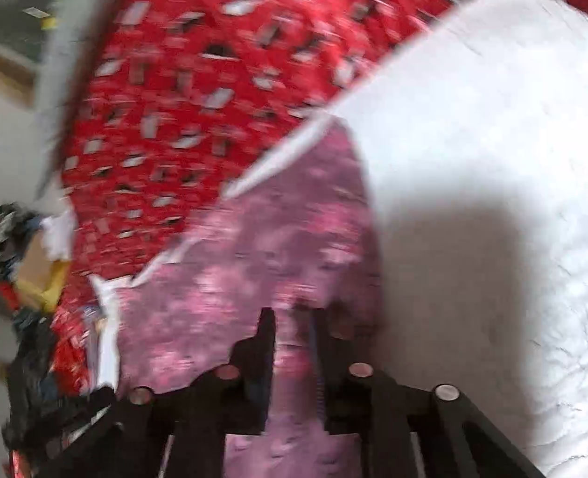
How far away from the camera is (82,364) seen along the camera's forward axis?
28.66 inches

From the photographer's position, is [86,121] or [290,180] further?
[86,121]

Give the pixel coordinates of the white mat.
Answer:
[513, 155]

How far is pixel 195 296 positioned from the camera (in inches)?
9.78

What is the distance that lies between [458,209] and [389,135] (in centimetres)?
8.2

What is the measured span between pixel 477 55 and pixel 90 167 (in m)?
0.544

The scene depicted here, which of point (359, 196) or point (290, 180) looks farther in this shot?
point (290, 180)

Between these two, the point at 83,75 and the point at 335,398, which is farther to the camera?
the point at 83,75

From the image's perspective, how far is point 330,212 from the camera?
17.5 cm

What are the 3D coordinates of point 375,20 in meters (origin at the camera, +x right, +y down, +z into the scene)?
(0.096, -0.247, 0.246)

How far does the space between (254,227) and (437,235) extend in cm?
13.8

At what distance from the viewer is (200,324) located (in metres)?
0.223

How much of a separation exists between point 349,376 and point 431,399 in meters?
0.026

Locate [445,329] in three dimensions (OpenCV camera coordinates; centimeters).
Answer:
(6.5, 3.9, 10.6)

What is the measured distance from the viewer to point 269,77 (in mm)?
308

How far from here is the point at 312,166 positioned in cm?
20.9

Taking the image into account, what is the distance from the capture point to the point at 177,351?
232 mm

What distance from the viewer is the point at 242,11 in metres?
0.239
